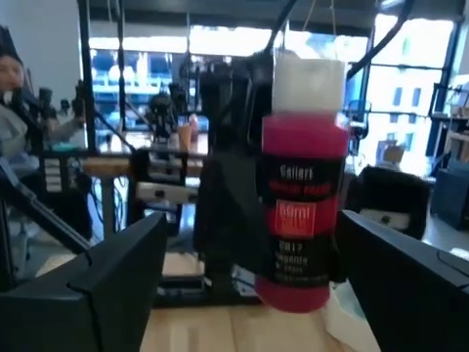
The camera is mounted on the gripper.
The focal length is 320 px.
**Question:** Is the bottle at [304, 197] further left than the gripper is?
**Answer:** No

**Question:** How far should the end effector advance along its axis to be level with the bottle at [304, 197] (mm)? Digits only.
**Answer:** 13

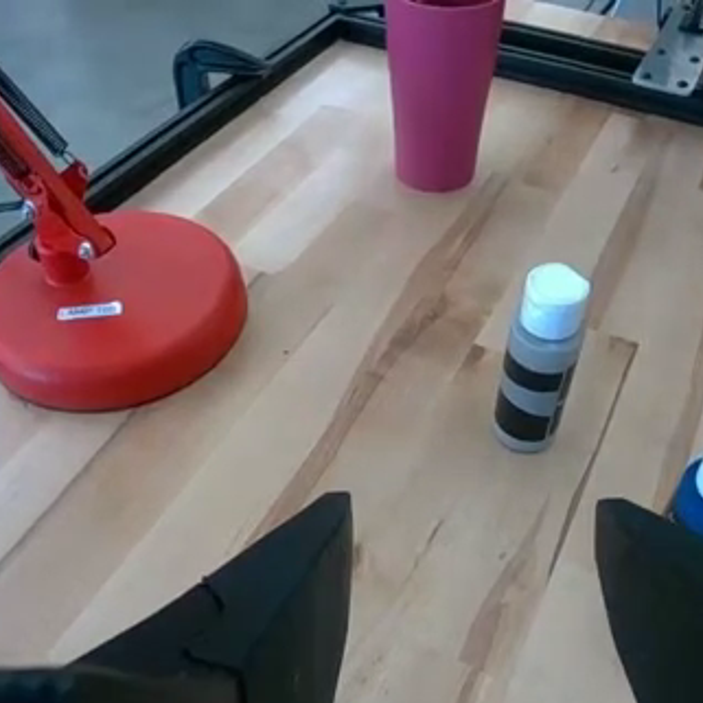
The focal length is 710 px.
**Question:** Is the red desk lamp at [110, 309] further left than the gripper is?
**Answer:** Yes

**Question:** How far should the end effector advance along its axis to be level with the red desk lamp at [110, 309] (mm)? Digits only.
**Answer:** 280

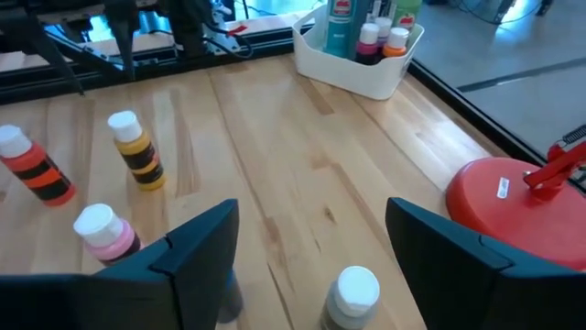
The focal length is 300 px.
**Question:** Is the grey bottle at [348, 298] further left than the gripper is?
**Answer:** No

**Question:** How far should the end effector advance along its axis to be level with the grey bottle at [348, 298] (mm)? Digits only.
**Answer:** 46

